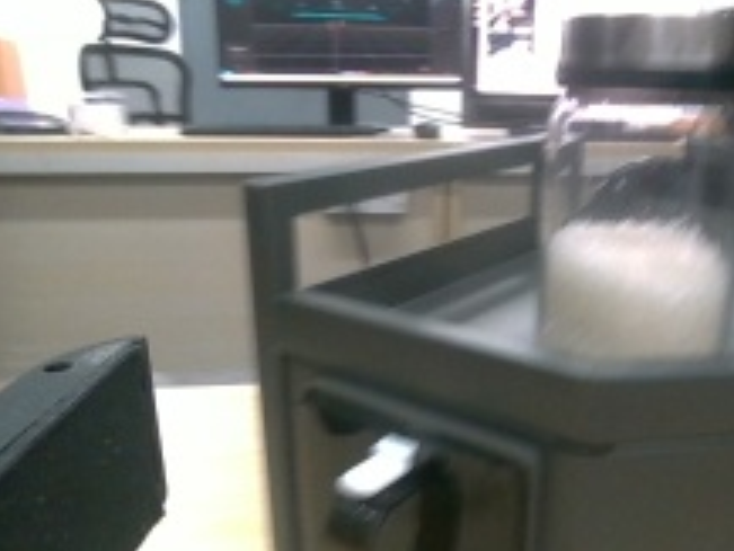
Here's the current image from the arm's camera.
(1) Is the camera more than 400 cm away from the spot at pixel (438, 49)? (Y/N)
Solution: N
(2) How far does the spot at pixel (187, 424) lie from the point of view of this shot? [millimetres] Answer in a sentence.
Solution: The estimated depth of the spot at pixel (187, 424) from the camera is 479 mm.
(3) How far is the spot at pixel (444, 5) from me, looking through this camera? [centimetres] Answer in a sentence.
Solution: The spot at pixel (444, 5) has a depth from the camera of 192.6 cm.
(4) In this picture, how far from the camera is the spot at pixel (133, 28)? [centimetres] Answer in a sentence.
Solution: Seen from the camera, the spot at pixel (133, 28) lies at a depth of 259.2 cm.
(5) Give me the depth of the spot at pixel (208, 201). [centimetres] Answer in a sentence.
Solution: Seen from the camera, the spot at pixel (208, 201) lies at a depth of 160.3 cm.
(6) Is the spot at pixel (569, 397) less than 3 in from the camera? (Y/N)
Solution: N
